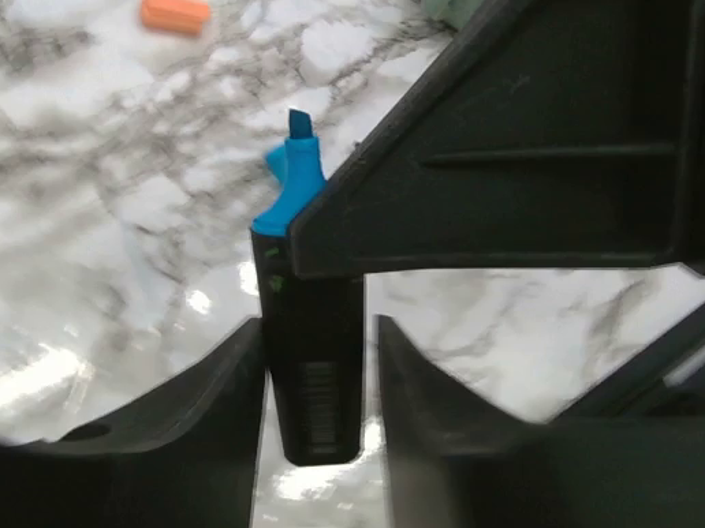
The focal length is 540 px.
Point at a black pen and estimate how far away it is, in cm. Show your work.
Location: (312, 339)
Endpoints: (260, 293), (363, 281)
Apparent span = √((363 - 260)² + (293 - 281)²) = 104 px
Actual span ≈ 2.6 cm
Depth = focal length × actual span / apparent span = 540 × 2.6 / 104 = 13.5 cm
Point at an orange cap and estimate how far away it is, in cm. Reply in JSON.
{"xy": [175, 14], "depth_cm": 36.0}
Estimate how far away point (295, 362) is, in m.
0.14
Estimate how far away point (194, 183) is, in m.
0.35
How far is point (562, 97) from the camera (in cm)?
11.0
